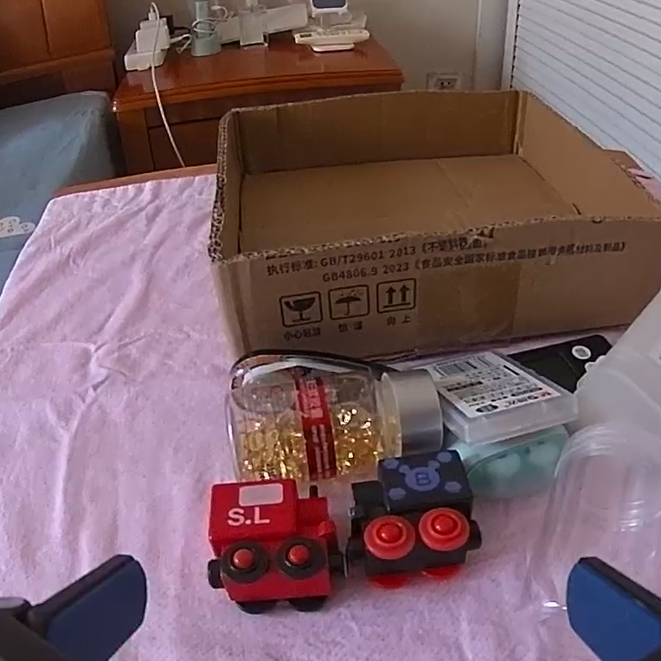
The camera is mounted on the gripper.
Suppose the cardboard box seen at (468,251) gets flicked horizontally so it leaves the picture as soon as possible. Does it go left or right?
right
If this photo were printed on thin paper, held up to a light and viewed from the back, on which side would the cardboard box seen at (468,251) be: right or left?
left
